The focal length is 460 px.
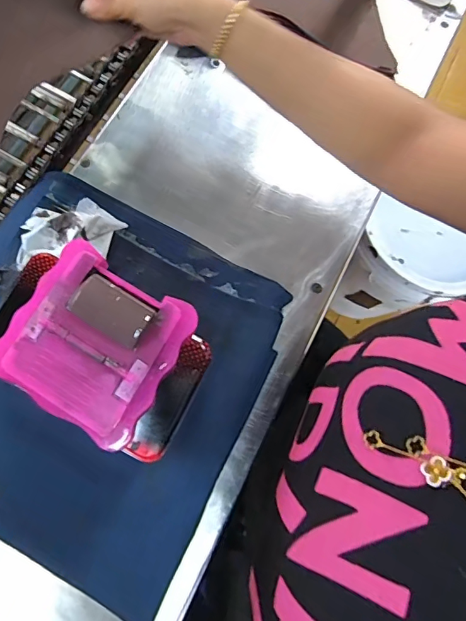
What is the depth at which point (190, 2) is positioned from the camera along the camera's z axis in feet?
1.166

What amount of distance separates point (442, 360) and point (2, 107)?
0.402 m

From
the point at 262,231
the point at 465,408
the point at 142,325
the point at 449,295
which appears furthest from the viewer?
the point at 449,295

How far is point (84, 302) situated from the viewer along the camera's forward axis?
298mm

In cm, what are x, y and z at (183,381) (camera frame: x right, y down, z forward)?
(-4.0, 4.9, 34.1)

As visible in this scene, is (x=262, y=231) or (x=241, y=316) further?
(x=262, y=231)

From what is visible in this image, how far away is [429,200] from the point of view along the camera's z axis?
1.254 feet

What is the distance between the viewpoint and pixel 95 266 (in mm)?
310

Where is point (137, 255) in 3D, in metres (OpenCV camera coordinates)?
(-0.099, -0.057, 0.443)

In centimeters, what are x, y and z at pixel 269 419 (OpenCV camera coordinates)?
(2.6, 9.4, 44.2)

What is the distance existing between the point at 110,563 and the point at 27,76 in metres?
0.436

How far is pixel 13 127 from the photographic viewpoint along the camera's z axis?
45.2cm

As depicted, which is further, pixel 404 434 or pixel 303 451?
pixel 303 451

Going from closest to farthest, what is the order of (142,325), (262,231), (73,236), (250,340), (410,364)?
1. (410,364)
2. (142,325)
3. (73,236)
4. (250,340)
5. (262,231)

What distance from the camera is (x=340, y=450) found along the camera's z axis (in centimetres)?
26.7

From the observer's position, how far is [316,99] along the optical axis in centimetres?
39.3

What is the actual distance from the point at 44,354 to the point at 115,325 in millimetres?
50

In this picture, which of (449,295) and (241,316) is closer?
(241,316)

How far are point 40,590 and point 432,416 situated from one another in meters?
0.330

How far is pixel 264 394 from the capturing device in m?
0.445

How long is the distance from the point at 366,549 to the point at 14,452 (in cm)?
28.9

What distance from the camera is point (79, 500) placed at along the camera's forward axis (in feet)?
1.305

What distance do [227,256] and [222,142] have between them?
134 mm
